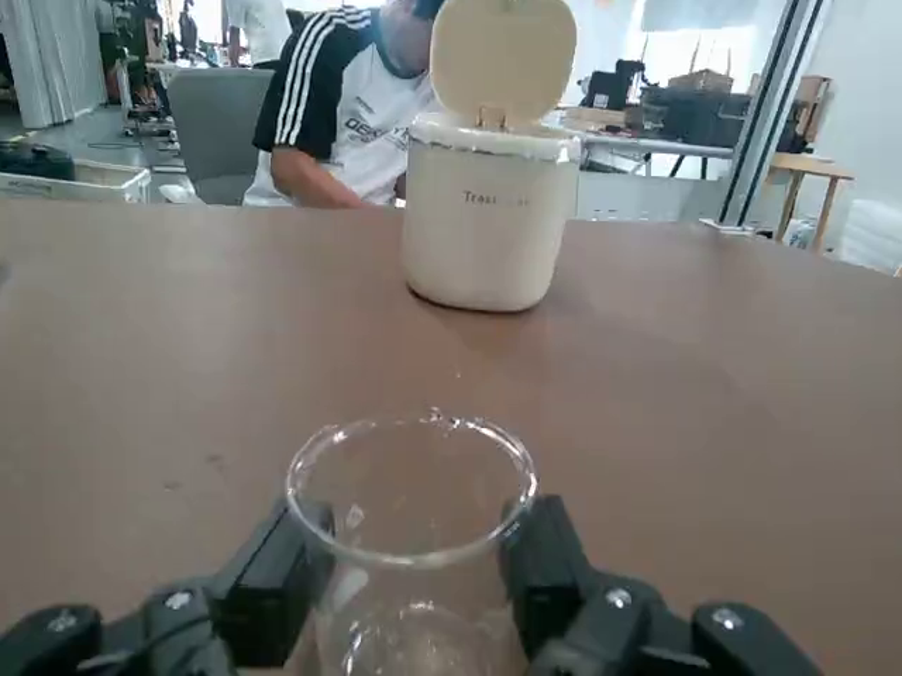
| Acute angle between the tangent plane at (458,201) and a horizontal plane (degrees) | 86 |
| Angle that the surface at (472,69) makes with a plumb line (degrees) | 19 |
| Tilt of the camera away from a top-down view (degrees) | 63 |
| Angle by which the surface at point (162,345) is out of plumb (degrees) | 90 |
